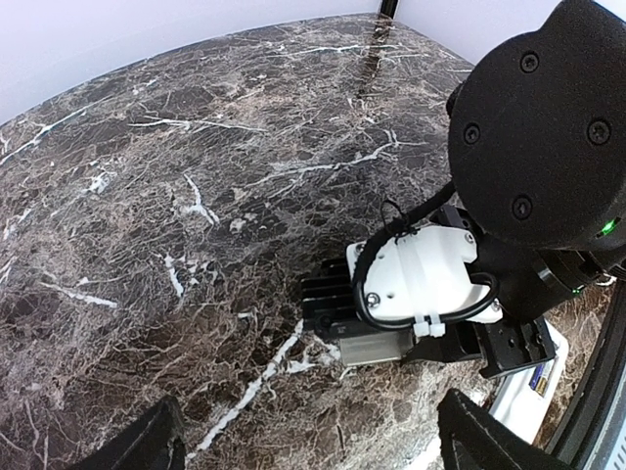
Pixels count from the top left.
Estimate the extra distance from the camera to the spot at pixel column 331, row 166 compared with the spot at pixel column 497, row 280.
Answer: 19.8 centimetres.
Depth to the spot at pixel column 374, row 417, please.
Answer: 21.0 centimetres.
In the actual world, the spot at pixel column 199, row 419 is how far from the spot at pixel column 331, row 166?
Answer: 26.3 centimetres.
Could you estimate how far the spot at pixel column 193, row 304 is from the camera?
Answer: 24.3 centimetres.
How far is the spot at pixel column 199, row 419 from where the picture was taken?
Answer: 19.6 centimetres.
